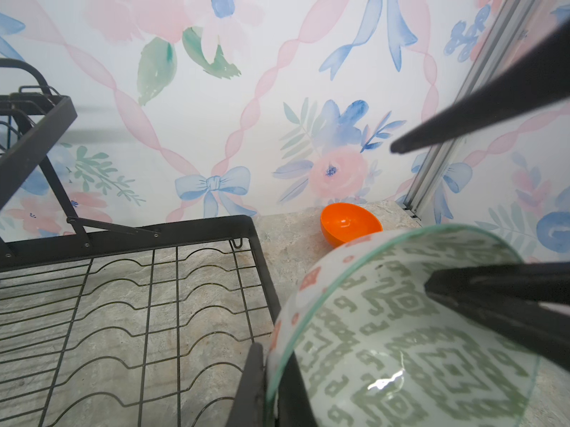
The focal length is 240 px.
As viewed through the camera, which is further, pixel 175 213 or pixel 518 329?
pixel 175 213

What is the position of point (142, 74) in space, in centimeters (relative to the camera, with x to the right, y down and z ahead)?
(-20.2, -18.3, 32.8)

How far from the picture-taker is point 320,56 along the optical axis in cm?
39.5

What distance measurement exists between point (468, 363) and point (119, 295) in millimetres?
377

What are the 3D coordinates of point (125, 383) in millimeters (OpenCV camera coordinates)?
(-175, 174, 245)

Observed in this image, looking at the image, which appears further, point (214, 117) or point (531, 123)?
point (531, 123)

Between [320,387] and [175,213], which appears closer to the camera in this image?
[320,387]

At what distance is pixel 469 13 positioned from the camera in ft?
1.422

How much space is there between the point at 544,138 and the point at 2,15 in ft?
2.534

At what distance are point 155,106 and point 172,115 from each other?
2.5 centimetres

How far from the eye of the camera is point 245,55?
1.178 ft

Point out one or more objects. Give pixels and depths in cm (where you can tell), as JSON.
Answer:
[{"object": "plain orange bowl", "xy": [348, 221], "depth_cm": 48.2}, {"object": "black wire dish rack", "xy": [170, 237]}, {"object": "grey-green patterned bowl", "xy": [395, 333], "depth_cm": 12.8}]

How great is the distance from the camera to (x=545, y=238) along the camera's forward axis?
17.12 inches

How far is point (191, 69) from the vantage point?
34.5 cm

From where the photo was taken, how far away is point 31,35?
27.0 cm

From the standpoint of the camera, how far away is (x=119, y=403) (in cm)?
23.2

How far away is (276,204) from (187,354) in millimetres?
330

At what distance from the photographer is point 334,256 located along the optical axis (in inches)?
3.37
